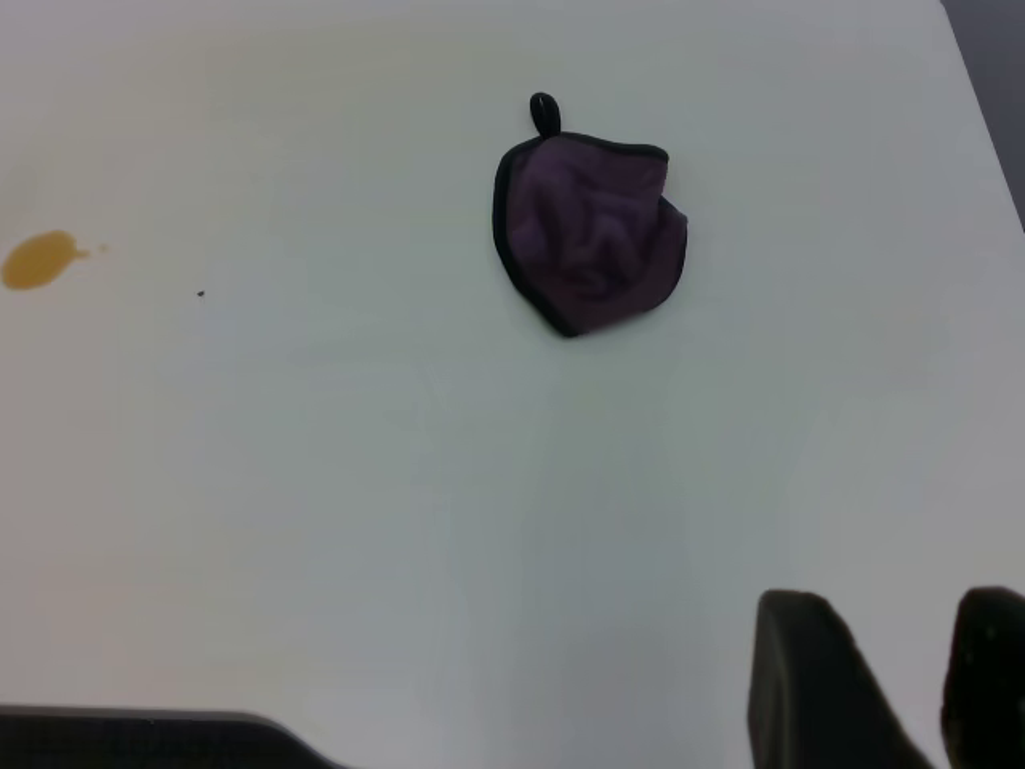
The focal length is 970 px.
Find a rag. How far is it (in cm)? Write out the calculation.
Pixel: (591, 233)
Endpoints: (495, 186), (680, 275)
Span in pixels = sqrt((680 - 495)**2 + (275 - 186)**2) = 205 px
True span ~ 13.4 cm
Distance = focal length * true span / span in pixels = 970 * 13.4 / 205 = 63.4 cm
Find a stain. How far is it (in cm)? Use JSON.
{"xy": [40, 258], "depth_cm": 59.4}
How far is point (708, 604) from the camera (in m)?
0.495
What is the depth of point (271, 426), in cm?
53.9
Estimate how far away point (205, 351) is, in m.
0.563
